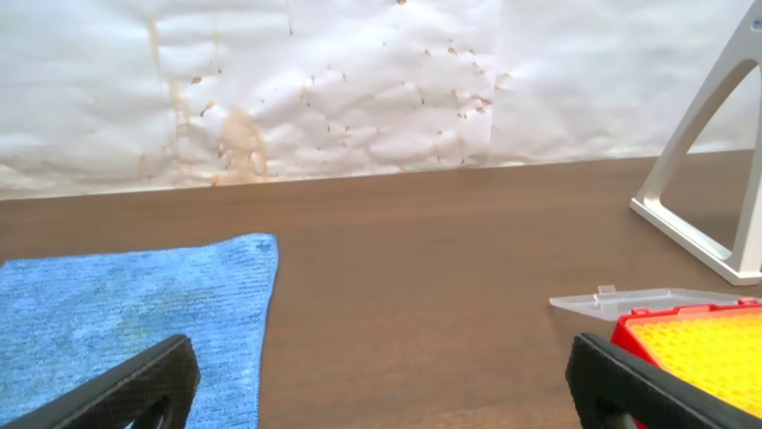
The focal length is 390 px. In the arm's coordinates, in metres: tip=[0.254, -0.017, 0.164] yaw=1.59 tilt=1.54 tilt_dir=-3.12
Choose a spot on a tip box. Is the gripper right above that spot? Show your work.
Tip box: at (698, 346)
Where the gripper would land: below the image
Offset right in the image ~ 0.195 m
Offset up in the image ~ 0.117 m
Image right, in the arm's axes = (cos(yaw), sin(yaw)) = (cos(1.59), sin(1.59)) = (-0.019, 1.000)
Image up, in the arm's axes = (-sin(yaw), cos(yaw)) = (-1.000, -0.019)
Move = offset right * image right + offset up * image up = 0.195 * (-0.019, 1.000) + 0.117 * (-1.000, -0.019) = (-0.121, 0.193) m
Goal = tip + move = (0.254, -0.017) + (-0.121, 0.193) = (0.133, 0.176) m
Distance to move = sqrt((-0.121)**2 + 0.193**2) = 0.228 m
Lined up (within 0.02 m)? 0.228 >= 0.02, so no
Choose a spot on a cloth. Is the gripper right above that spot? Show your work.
Cloth: at (125, 316)
Where the gripper would land: below the image
Offset right in the image ~ -0.241 m
Offset up in the image ~ 0.179 m
Image right, in the arm's axes = (cos(yaw), sin(yaw)) = (cos(1.59), sin(1.59)) = (-0.019, 1.000)
Image up, in the arm's axes = (-sin(yaw), cos(yaw)) = (-1.000, -0.019)
Move = offset right * image right + offset up * image up = -0.241 * (-0.019, 1.000) + 0.179 * (-1.000, -0.019) = (-0.174, -0.244) m
Goal = tip + move = (0.254, -0.017) + (-0.174, -0.244) = (0.080, -0.261) m
Distance to move = sqrt((-0.174)**2 + (-0.244)**2) = 0.300 m
Lined up (within 0.02 m)? 0.300 >= 0.02, so no
